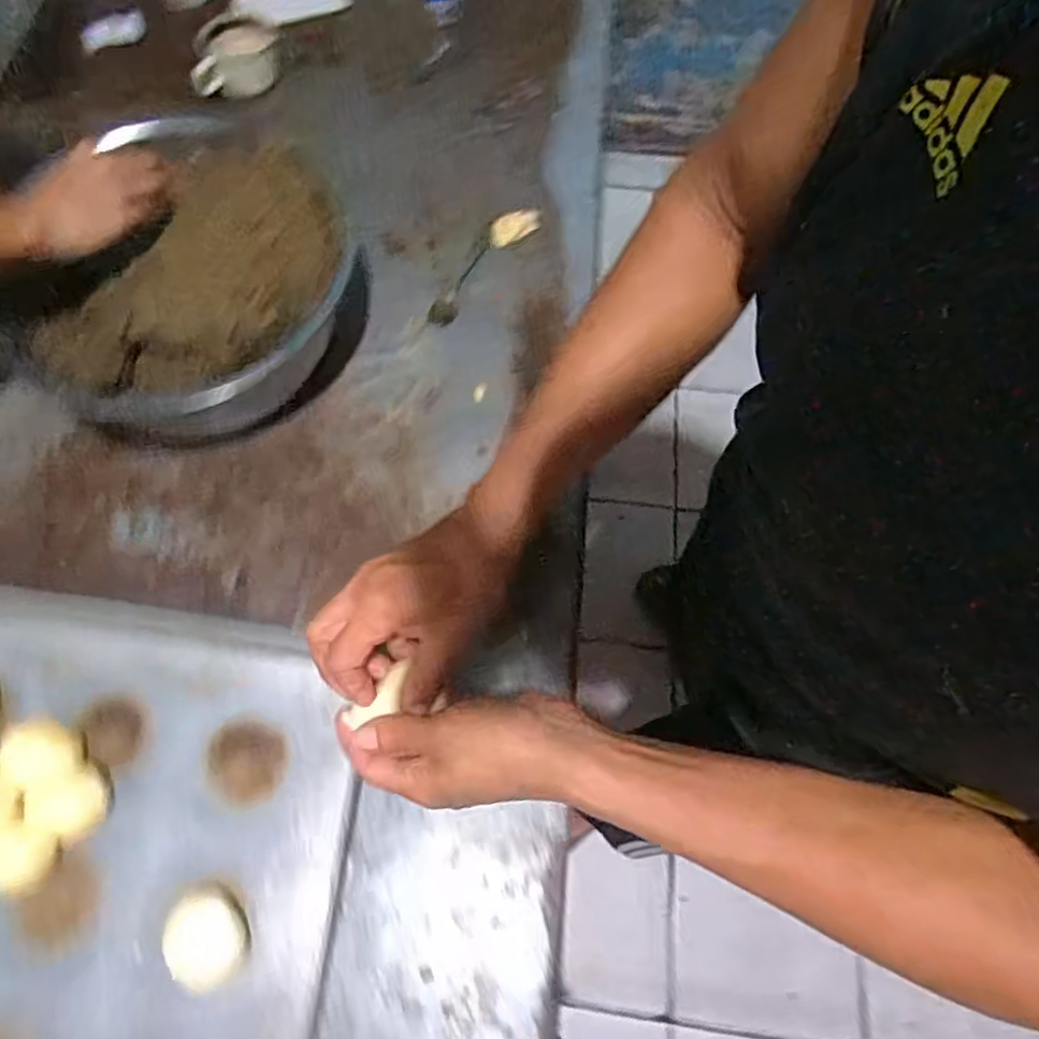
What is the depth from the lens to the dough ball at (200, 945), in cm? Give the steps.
Edge pixels: (204, 885), (204, 993)
Physical size parallel to the image plane ≈ 8.2 cm
Size in pixels = 993 − 885 = 108 px
Focal length ≈ 710 px
Distance from the camera = focal length × physical size ÷ size in pixels = 710 × 8.2 ÷ 108 = 53.9 cm
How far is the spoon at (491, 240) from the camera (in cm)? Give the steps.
Edge pixels: (532, 207), (426, 320)
Physical size parallel to the image plane ≈ 17.4 cm
Size in pixels = √((532 − 426)² + (320 − 207)²) = 155 px
Distance from the camera = focal length × physical size ÷ size in pixels = 710 × 17.4 ÷ 155 = 79.7 cm
